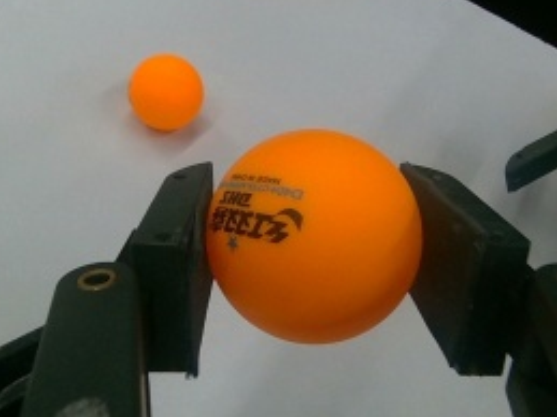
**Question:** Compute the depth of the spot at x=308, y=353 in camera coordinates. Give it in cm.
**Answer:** 21.8 centimeters

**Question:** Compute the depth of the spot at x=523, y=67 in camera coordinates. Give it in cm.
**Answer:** 37.8 centimeters

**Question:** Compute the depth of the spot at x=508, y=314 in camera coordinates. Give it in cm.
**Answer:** 7.8 centimeters

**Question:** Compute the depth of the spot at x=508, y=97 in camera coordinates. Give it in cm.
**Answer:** 35.5 centimeters

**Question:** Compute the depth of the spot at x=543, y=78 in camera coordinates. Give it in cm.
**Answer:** 37.8 centimeters

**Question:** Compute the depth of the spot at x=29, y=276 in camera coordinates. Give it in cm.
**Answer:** 20.3 centimeters

